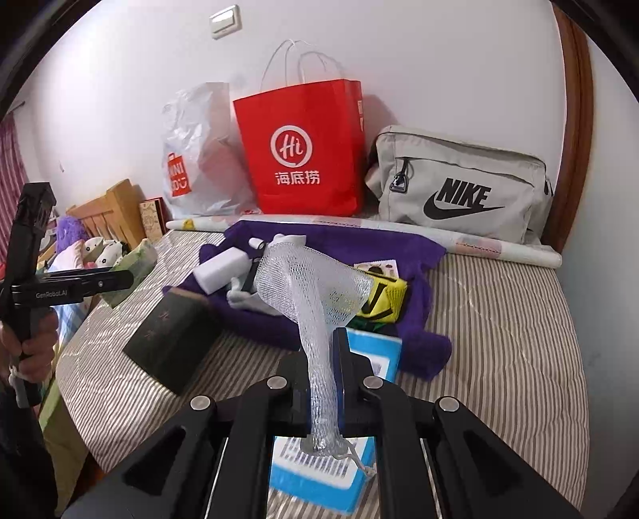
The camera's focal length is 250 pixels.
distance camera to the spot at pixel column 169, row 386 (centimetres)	22.0
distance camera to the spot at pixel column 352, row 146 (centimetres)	39.4
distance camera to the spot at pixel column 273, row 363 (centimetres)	27.0
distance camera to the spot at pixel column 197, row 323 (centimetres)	26.4
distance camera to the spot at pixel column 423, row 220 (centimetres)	39.0
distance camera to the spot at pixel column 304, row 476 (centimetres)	12.8
